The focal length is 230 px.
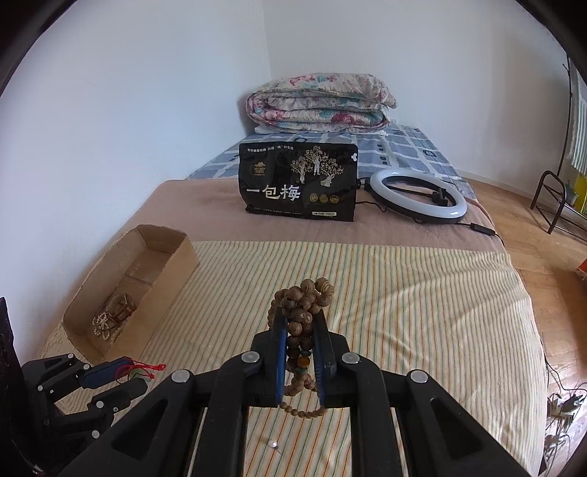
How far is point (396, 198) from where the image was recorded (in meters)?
0.417

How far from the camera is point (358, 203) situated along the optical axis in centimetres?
47.3

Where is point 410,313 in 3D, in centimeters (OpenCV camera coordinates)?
(15.4, 7.8, 26.7)

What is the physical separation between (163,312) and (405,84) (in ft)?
5.474

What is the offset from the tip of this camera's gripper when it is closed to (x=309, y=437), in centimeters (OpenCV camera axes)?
(1.4, 15.0, 4.7)

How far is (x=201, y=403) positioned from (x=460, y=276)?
0.378 meters

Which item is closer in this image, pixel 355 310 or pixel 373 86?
pixel 355 310

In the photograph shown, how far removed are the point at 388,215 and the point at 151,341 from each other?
485 mm

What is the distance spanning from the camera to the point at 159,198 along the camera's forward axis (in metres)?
0.582

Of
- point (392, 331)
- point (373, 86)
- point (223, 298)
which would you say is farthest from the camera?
point (373, 86)

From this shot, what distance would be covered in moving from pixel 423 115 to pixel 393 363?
5.208ft

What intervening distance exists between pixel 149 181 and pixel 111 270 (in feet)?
1.293

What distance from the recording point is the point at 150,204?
565 mm

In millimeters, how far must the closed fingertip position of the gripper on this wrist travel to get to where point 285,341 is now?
37

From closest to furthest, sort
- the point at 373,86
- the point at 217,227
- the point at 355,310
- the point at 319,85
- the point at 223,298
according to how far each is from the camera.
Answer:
the point at 355,310, the point at 223,298, the point at 217,227, the point at 373,86, the point at 319,85

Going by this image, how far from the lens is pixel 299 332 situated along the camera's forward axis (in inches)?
3.96

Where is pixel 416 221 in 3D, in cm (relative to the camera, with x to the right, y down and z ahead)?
(24.8, -6.9, 41.2)

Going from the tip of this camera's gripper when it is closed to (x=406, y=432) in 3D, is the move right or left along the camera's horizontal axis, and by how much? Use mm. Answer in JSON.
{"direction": "right", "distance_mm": 33}

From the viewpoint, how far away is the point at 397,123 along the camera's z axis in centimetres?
123.1

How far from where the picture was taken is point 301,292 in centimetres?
10.6

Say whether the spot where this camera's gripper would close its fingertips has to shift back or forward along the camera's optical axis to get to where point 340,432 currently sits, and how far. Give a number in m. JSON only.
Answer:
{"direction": "forward", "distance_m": 0.048}

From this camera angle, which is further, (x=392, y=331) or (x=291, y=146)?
(x=291, y=146)

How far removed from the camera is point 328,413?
0.194 metres

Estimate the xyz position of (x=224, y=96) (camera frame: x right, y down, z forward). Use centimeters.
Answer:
(-33.6, -75.3, 84.2)

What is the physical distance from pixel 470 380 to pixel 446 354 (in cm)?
5.4

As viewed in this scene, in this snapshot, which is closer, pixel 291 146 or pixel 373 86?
pixel 291 146

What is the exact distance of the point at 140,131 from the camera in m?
0.498
